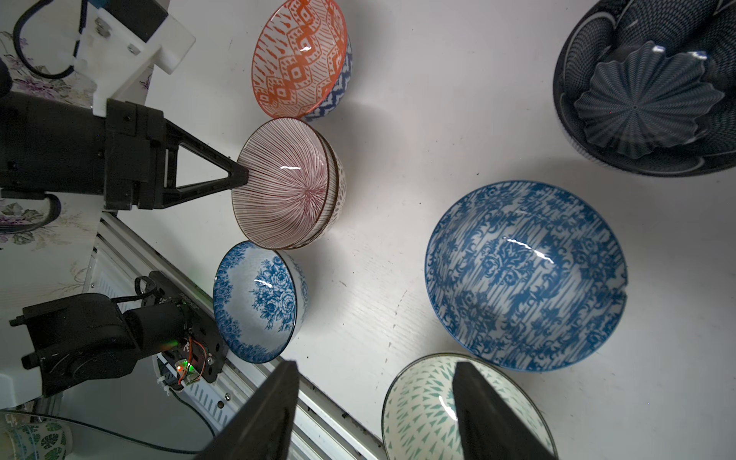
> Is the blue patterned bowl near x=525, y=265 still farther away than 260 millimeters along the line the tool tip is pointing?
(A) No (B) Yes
A
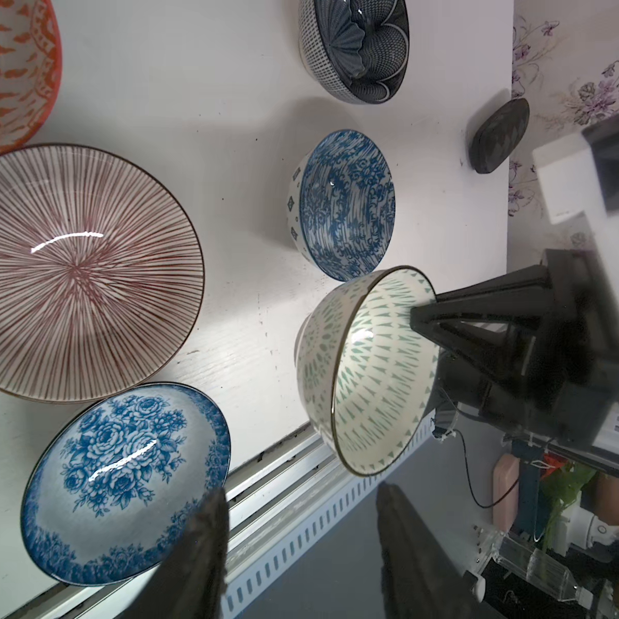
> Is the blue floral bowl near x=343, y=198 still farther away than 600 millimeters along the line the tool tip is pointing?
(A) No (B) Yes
A
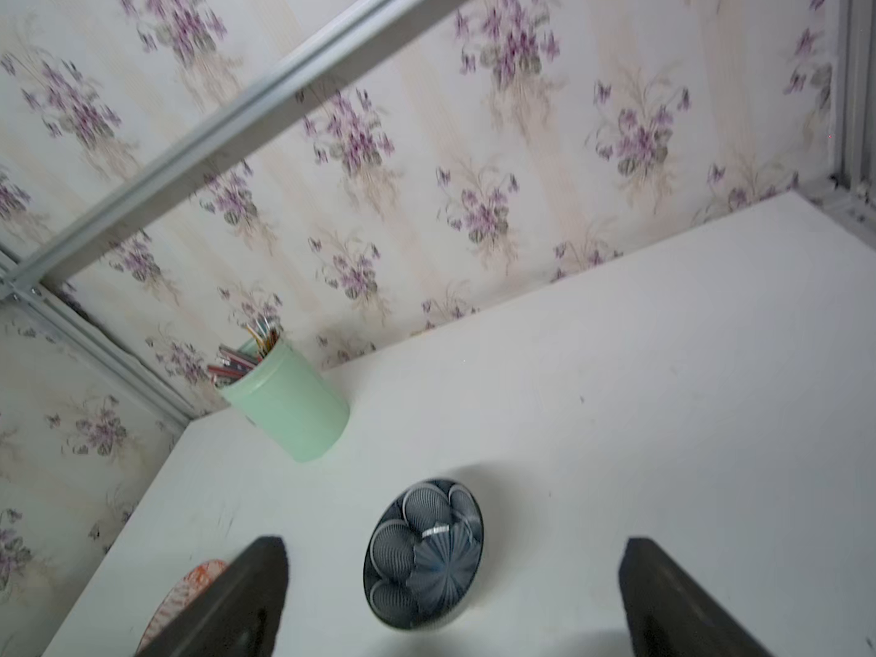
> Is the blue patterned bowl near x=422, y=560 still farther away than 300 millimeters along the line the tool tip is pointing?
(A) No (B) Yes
A
